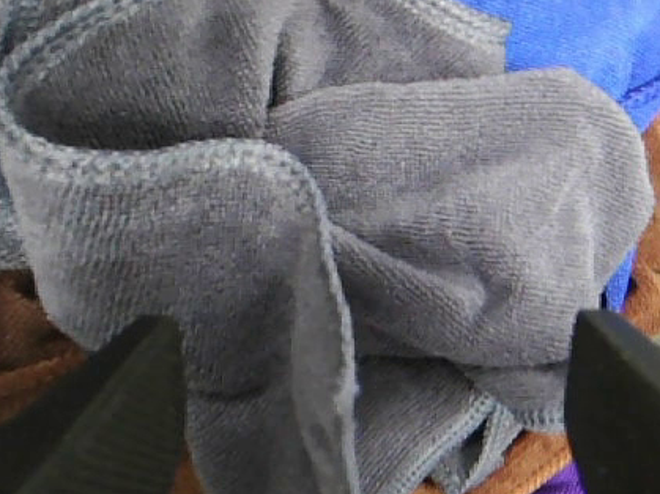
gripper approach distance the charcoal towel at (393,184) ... 7.7 centimeters.
